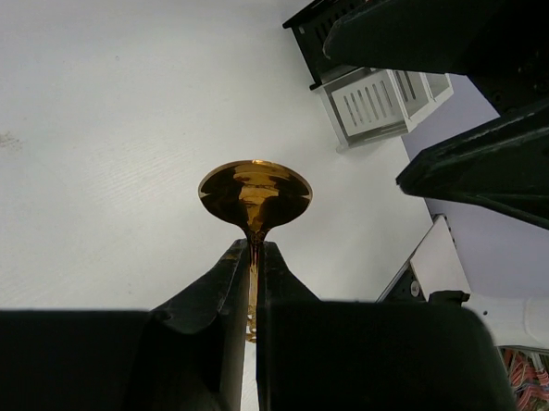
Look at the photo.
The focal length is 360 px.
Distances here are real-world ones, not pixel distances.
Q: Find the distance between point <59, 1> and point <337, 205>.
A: 43.9 cm
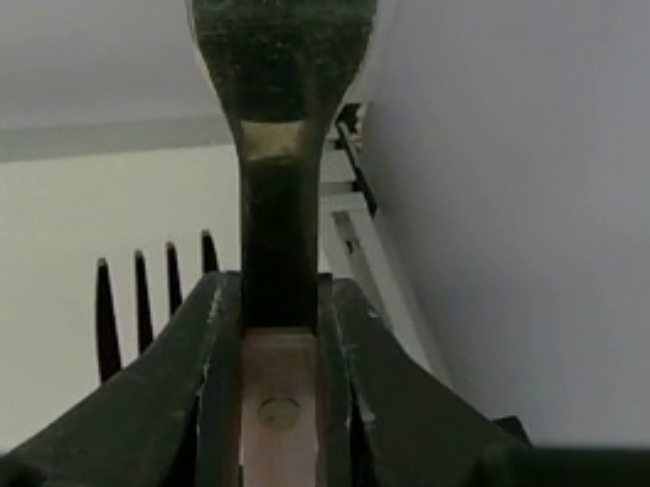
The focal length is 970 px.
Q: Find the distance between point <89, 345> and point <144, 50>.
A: 14.6 cm
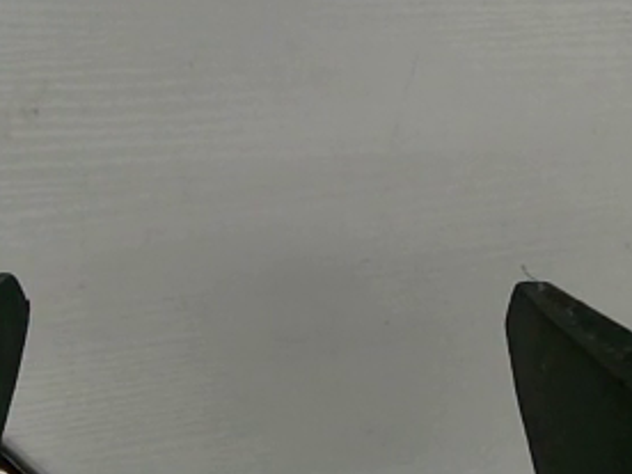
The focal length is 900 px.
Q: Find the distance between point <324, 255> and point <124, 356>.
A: 8.0 cm
